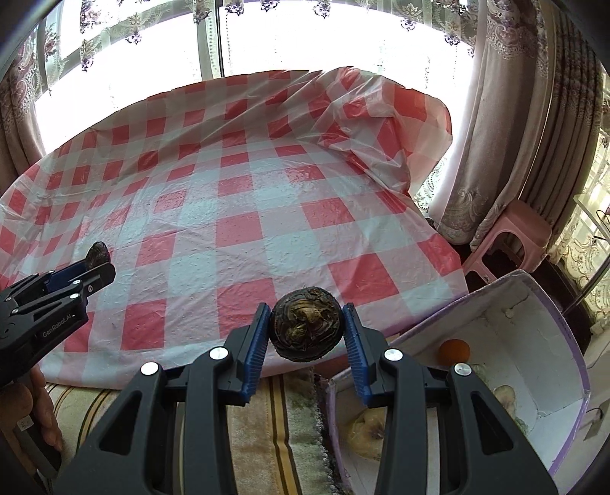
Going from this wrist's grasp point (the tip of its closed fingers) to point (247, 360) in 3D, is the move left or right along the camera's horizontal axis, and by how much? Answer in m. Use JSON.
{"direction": "left", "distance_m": 0.022}

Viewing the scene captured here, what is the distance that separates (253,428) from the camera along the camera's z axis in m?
0.13

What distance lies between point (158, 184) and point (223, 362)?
17.15 inches

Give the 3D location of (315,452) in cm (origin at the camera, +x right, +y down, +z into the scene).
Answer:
(0.7, 15.3, 13.1)

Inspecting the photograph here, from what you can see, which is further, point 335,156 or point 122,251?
point 335,156

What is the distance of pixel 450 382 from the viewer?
0.06m

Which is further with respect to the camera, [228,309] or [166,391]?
[228,309]

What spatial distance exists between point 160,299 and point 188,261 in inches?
2.13

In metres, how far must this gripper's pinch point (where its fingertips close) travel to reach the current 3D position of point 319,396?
0.10

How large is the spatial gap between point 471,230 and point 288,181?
40.62 inches

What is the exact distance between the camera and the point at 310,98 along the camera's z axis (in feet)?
1.44

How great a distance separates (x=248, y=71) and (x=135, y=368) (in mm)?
725

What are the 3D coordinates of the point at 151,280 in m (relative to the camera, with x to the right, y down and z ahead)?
(-0.174, 0.031, 0.220)

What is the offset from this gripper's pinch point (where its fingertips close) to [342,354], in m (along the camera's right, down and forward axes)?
(0.028, 0.047, 0.047)

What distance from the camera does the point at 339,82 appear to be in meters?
0.36

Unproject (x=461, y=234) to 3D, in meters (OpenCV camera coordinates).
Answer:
(0.769, -0.088, 0.983)

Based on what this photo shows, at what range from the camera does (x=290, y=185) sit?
33.9 cm

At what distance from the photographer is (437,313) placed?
0.19 meters

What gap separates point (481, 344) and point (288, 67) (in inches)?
31.36

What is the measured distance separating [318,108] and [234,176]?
236mm

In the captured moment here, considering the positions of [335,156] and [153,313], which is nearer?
[153,313]

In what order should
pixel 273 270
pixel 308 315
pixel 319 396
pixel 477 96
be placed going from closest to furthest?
pixel 308 315
pixel 319 396
pixel 273 270
pixel 477 96

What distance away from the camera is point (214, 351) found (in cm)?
7.6

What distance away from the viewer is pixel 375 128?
0.32 metres

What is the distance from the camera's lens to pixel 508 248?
104.3cm

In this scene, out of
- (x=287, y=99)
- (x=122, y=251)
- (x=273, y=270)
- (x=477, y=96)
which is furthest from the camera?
(x=477, y=96)

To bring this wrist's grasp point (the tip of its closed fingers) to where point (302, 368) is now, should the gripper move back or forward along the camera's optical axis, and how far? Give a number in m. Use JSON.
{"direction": "forward", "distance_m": 0.044}
